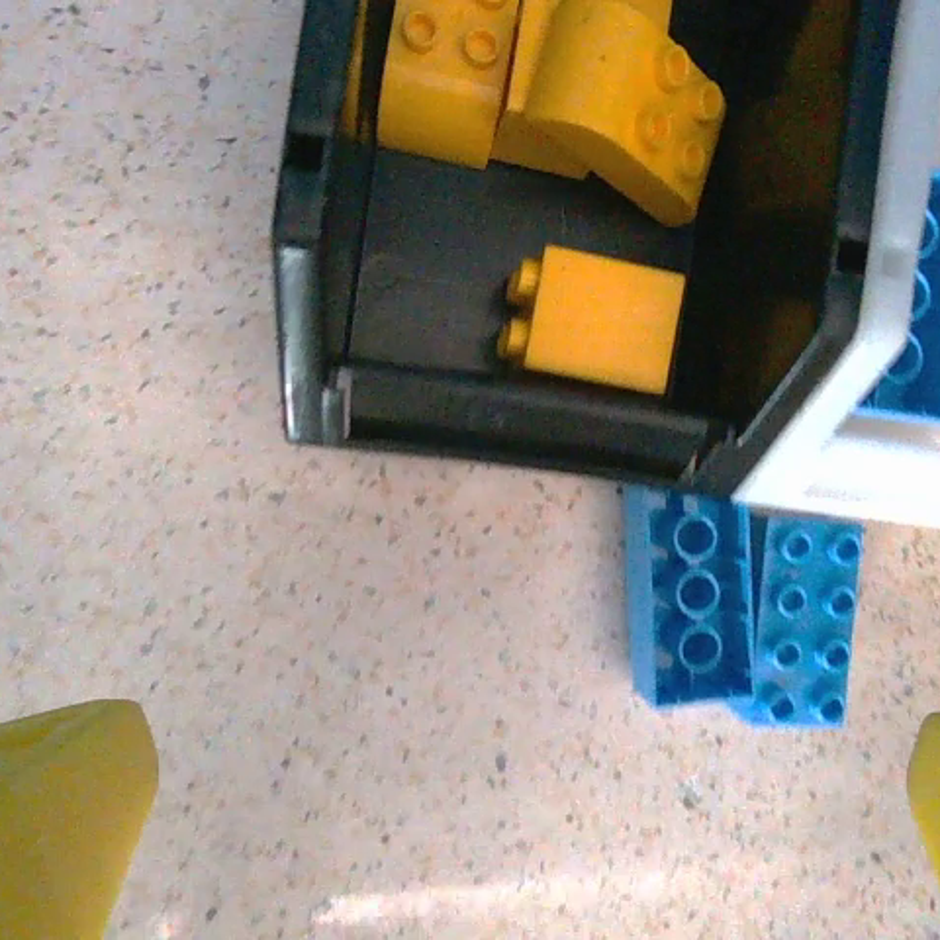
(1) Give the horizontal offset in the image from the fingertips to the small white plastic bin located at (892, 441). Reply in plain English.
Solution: The arm's lateral step to align the jaws with the small white plastic bin located at (892, 441) is 0.096 metres to the right.
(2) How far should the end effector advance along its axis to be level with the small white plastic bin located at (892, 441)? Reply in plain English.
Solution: The remaining forward travel before the fingers are even with the small white plastic bin located at (892, 441) is 0.119 metres.
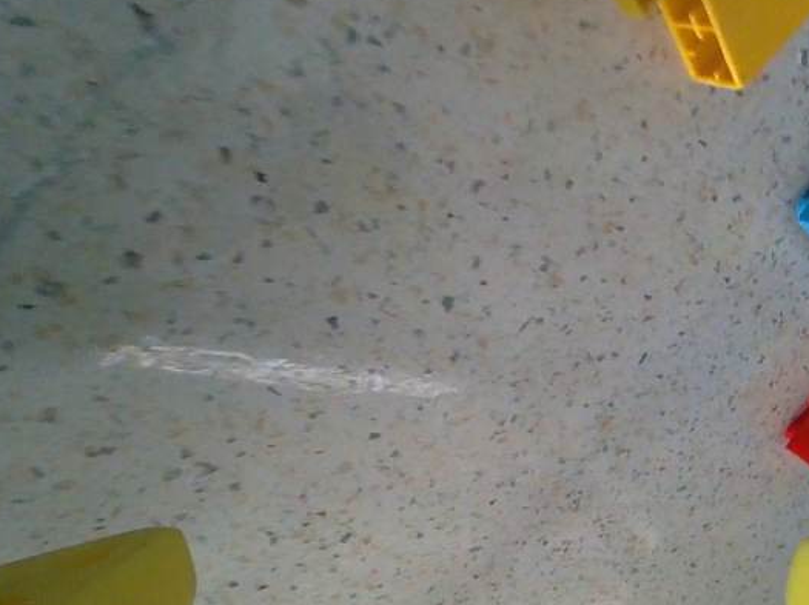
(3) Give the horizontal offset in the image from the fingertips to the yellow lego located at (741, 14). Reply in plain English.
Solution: The arm's lateral step to align the jaws with the yellow lego located at (741, 14) is 0.052 metres to the right.
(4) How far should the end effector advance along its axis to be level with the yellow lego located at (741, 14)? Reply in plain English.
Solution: The remaining forward travel before the fingers are even with the yellow lego located at (741, 14) is 0.075 metres.
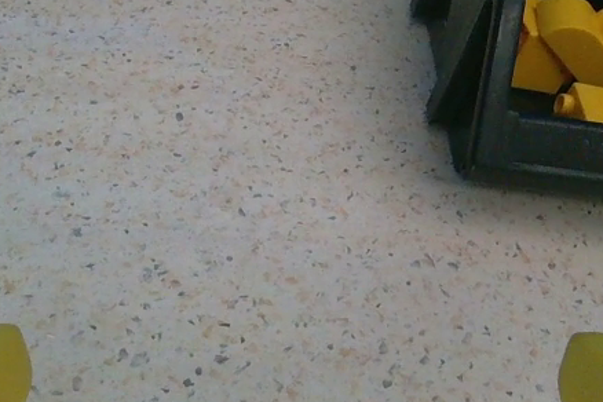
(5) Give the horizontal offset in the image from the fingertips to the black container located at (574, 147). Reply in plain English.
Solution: The arm's lateral step to align the jaws with the black container located at (574, 147) is 0.104 metres to the right.
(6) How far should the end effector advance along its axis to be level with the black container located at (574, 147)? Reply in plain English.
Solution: The remaining forward travel before the fingers are even with the black container located at (574, 147) is 0.113 metres.
